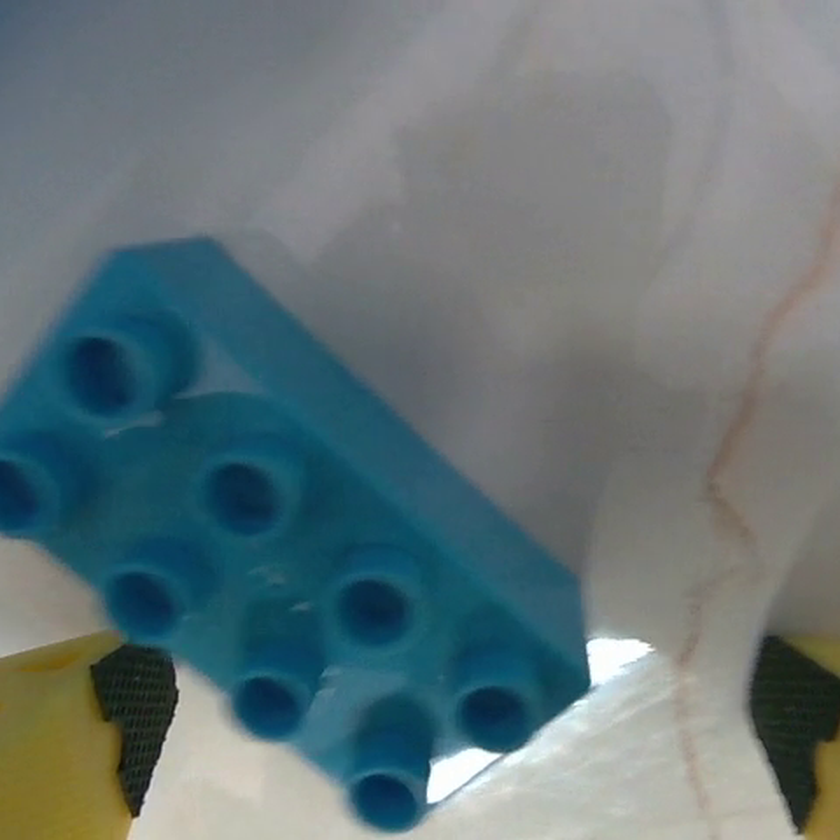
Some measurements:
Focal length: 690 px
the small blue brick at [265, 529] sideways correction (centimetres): 2 to the left
